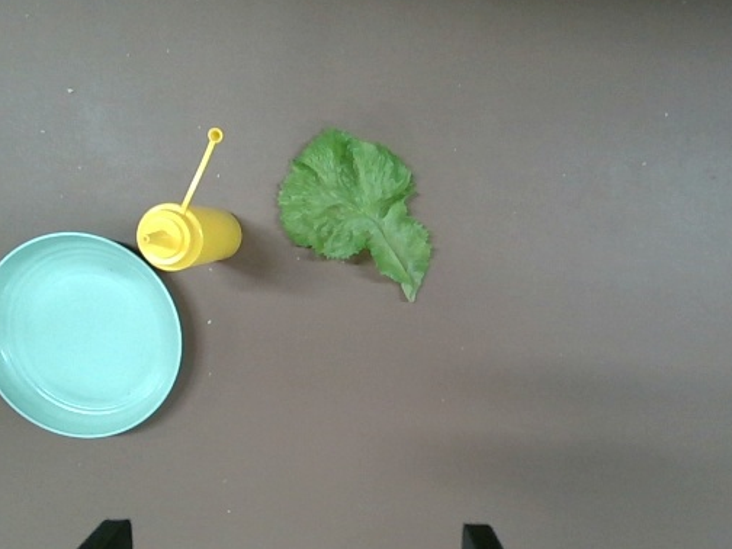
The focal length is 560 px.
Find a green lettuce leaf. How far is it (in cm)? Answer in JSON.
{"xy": [346, 188], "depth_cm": 51.3}
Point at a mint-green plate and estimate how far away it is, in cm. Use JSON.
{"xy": [79, 326], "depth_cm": 54.7}
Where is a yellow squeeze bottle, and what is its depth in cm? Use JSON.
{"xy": [179, 236], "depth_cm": 38.5}
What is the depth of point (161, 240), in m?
0.383
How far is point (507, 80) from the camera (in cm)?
50.2
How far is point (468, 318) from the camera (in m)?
0.540
